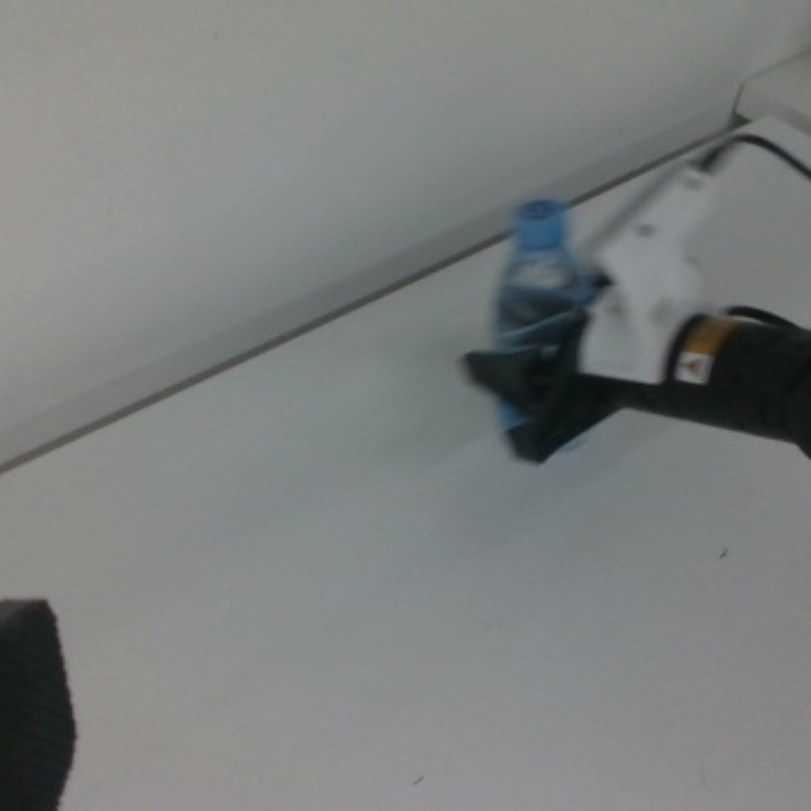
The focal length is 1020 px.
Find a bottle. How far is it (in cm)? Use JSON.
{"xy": [546, 289], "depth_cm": 56.3}
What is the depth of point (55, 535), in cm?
60.6
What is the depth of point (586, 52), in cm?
81.9
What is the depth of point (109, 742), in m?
0.522
